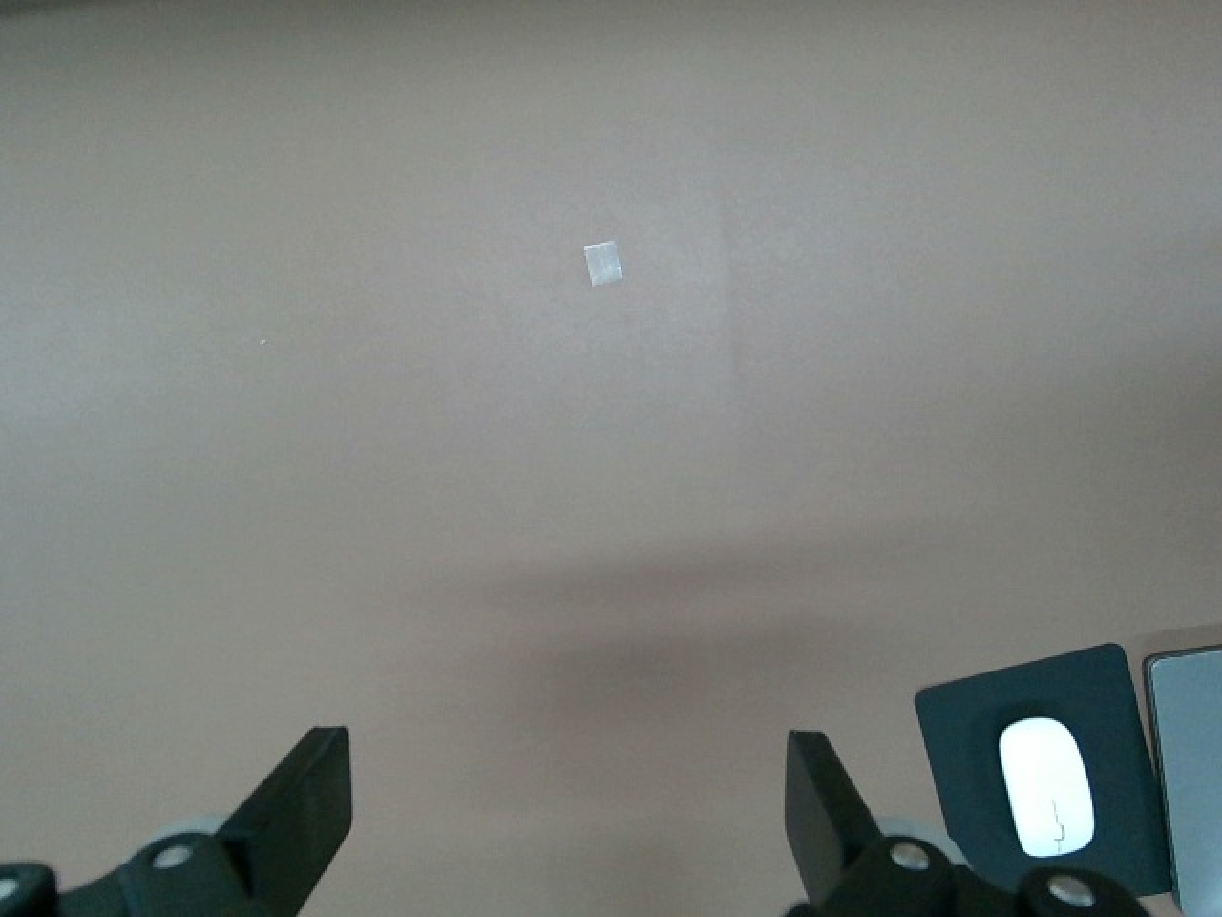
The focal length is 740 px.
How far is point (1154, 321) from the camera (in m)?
0.54
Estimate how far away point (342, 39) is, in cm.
56.0
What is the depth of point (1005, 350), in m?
0.55
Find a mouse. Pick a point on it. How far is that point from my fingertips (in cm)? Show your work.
Where the fingertips would meet: at (570, 746), depth: about 16.4 cm
Mouse: at (1041, 759), depth: about 55.8 cm
Ahead = object depth - fingertip depth = 55.8 - 16.4 = 39.4 cm
Right of the fingertips: about 33.3 cm
Down from the fingertips: about 16.0 cm
Total distance = sqrt(ahead^2 + right^2 + down^2) = sqrt(39.4^2 + 33.3^2 + 16.0^2) = 54.0 cm
